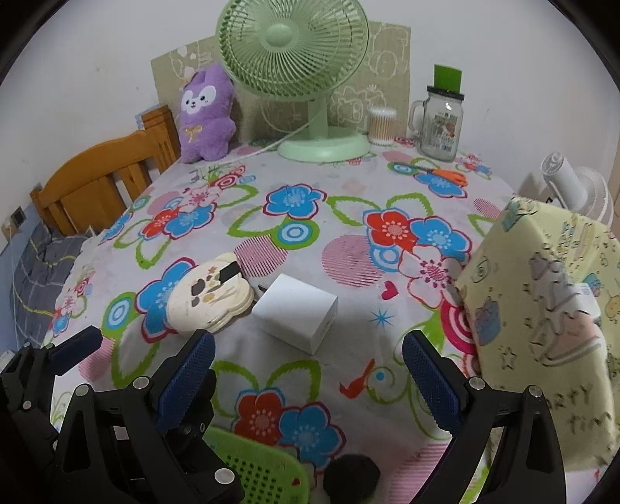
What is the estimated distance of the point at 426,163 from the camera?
35.4 cm

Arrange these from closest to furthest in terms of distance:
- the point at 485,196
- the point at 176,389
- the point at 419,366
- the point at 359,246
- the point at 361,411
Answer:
the point at 176,389
the point at 419,366
the point at 361,411
the point at 359,246
the point at 485,196

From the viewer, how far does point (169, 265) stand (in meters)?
0.221

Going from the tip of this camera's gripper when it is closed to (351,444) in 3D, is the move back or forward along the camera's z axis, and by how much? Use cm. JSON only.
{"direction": "back", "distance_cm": 2.1}

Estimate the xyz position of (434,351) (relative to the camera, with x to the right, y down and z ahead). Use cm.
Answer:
(5.3, 3.6, 8.6)

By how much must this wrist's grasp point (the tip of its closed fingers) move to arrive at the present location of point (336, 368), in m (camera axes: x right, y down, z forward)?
(0.017, 0.029, 0.014)

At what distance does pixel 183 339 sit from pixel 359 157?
1.197ft

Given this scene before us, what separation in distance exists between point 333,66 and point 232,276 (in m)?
0.283

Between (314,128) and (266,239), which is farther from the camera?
(314,128)

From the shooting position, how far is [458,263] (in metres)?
0.194

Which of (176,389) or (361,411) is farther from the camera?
(361,411)

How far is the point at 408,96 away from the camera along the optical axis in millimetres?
395

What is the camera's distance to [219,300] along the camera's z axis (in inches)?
6.35

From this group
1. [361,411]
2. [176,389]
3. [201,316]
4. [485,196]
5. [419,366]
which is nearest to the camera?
[176,389]

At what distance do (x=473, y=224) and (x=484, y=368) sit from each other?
18.5 centimetres

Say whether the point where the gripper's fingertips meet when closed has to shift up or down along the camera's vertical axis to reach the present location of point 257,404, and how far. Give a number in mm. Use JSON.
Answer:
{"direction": "down", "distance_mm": 50}

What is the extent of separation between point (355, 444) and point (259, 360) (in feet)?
0.272

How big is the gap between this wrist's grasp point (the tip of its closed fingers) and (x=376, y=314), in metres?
0.063

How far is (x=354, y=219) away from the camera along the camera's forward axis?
247mm

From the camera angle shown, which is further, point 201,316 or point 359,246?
point 359,246

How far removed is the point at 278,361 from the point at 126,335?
0.146 meters

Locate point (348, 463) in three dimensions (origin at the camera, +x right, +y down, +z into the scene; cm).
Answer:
(2.2, 10.8, 9.6)

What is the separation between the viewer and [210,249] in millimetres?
232

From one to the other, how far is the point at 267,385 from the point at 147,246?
0.743 ft

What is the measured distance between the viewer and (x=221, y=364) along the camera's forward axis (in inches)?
5.83

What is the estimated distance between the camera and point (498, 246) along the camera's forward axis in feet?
0.358

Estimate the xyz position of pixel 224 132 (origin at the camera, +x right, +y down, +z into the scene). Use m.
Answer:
(-0.163, -0.261, 0.394)
